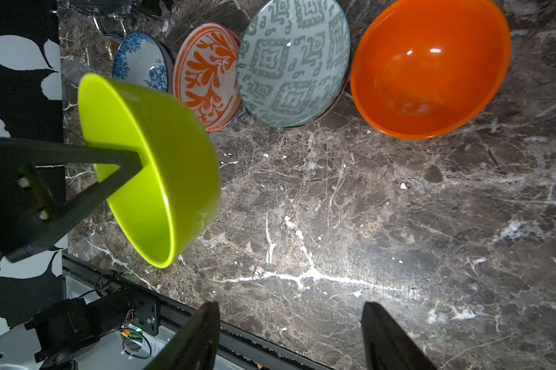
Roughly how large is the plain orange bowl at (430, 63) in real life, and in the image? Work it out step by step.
True span ≈ 11.1 cm
Edge pixels: (381, 13), (480, 111)
Span in the image = √((480 − 381)² + (111 − 13)²) = 139 px
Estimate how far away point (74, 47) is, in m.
0.523
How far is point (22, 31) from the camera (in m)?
0.525
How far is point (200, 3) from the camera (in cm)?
35.4
